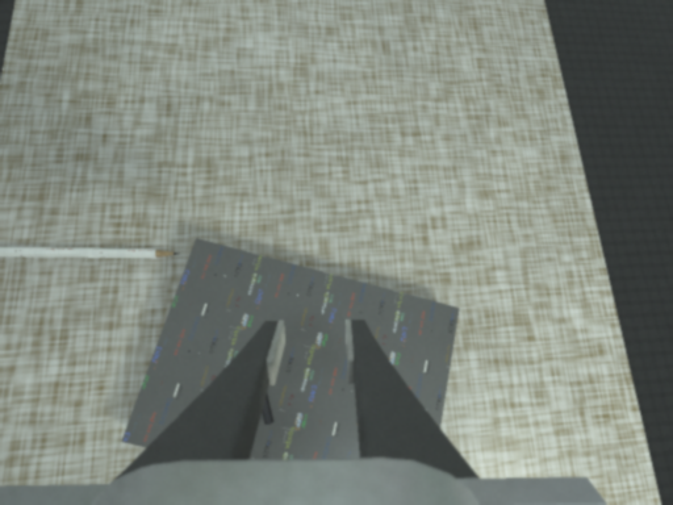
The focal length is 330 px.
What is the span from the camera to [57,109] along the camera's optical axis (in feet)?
0.882

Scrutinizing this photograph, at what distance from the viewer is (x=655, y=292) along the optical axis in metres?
1.147

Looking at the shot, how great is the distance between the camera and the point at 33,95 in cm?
26.9

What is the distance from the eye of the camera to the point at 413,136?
0.971 ft

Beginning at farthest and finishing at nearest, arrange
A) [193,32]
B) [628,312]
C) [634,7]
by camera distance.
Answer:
[634,7], [628,312], [193,32]

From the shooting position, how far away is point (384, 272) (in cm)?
26.6

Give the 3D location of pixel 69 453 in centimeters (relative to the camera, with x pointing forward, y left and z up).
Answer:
(21.8, 17.9, -13.4)

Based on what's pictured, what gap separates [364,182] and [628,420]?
0.934 ft

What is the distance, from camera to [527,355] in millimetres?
263

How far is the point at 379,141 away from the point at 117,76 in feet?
0.761

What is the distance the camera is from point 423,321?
24.0cm

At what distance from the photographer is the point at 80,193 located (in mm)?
256

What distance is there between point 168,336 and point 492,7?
43.0cm

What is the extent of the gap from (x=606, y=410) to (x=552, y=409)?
0.046 m

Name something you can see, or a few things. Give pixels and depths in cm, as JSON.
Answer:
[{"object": "book", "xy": [312, 353], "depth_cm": 22.8}, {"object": "pencil", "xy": [83, 253], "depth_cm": 24.0}]

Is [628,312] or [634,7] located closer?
[628,312]

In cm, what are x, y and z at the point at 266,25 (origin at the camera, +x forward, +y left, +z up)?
(30.6, 6.6, 21.2)

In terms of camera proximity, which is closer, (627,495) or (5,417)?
(5,417)
